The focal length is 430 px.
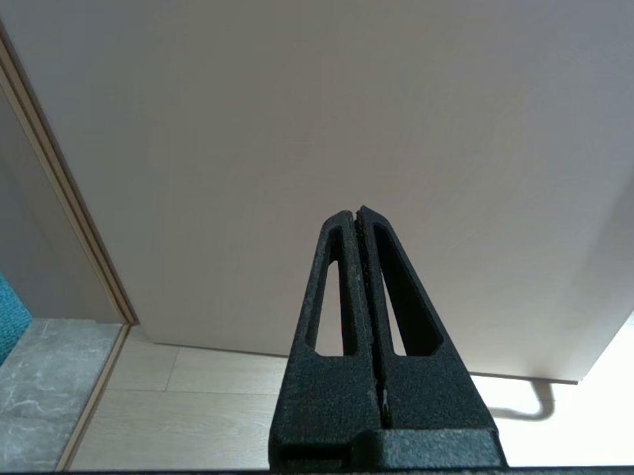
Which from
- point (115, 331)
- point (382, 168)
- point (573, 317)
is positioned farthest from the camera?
point (115, 331)

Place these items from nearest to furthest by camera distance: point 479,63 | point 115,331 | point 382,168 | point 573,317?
point 479,63
point 382,168
point 573,317
point 115,331

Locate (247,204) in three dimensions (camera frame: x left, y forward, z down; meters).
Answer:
(0.108, 0.670, -0.051)

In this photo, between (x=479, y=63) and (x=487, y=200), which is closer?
(x=479, y=63)

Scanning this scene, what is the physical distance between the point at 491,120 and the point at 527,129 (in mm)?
48

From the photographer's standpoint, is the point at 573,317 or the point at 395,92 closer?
the point at 395,92

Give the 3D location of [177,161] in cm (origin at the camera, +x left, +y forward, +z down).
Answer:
(20.6, 63.4, -11.1)

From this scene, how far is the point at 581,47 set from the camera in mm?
474

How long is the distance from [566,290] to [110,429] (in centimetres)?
87.0

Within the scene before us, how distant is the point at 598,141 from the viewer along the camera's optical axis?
541 millimetres

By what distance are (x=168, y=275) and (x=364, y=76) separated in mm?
514

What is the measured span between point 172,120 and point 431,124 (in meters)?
0.349

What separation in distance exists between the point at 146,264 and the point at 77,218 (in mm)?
141

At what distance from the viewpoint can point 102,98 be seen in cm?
58.1

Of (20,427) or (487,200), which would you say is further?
(20,427)

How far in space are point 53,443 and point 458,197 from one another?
836 mm

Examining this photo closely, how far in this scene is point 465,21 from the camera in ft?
1.546

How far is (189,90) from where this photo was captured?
1.837 ft

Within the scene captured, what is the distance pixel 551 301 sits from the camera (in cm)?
73.2

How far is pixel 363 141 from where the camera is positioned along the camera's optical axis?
1.899 ft

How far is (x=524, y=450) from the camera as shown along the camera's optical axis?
78.4cm

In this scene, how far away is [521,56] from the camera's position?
19.19 inches

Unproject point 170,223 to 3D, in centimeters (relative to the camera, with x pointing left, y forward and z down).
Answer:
(24.6, 71.7, -2.3)
